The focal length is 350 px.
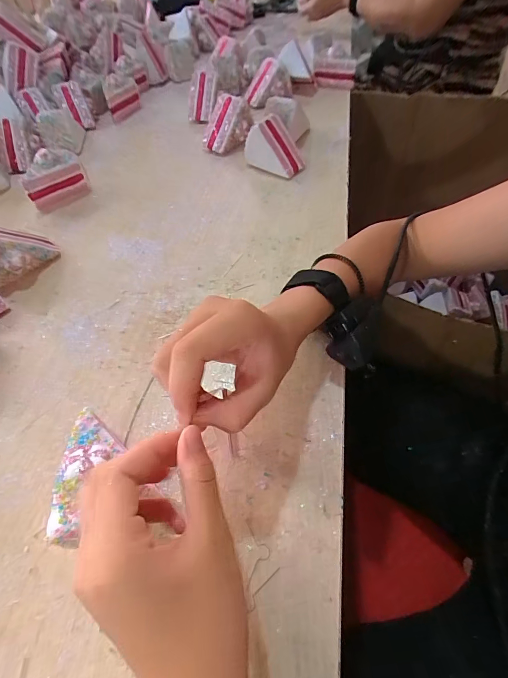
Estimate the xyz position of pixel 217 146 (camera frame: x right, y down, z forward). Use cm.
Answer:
(-6.0, -31.8, 57.2)

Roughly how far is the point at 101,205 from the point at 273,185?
259 mm

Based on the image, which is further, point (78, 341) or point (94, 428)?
point (78, 341)

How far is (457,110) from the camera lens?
0.766 metres

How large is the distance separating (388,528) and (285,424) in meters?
0.288

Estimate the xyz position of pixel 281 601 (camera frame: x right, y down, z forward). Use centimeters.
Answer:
(1.8, 16.7, 22.0)

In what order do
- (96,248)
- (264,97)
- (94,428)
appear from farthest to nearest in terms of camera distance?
(264,97) > (96,248) > (94,428)

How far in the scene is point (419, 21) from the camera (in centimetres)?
76.1

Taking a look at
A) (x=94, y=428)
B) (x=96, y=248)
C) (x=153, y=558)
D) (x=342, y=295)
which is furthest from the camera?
(x=96, y=248)

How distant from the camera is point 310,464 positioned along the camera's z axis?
0.271m

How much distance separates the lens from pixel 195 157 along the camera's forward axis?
56.0cm

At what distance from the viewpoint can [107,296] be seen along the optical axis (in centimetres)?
40.0

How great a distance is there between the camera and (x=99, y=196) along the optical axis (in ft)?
1.751

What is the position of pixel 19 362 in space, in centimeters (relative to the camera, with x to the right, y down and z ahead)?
(-23.9, 2.4, 35.1)

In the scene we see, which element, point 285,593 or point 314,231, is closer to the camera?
point 285,593

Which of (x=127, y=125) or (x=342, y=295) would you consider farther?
(x=127, y=125)

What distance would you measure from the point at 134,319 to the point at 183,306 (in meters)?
0.055

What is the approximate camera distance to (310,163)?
53.1 cm

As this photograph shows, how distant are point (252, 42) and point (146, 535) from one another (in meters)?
0.906

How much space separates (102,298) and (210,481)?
0.293 m

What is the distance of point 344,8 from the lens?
0.827 metres

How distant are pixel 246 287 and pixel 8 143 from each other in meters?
0.508

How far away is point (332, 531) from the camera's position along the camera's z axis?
0.789ft
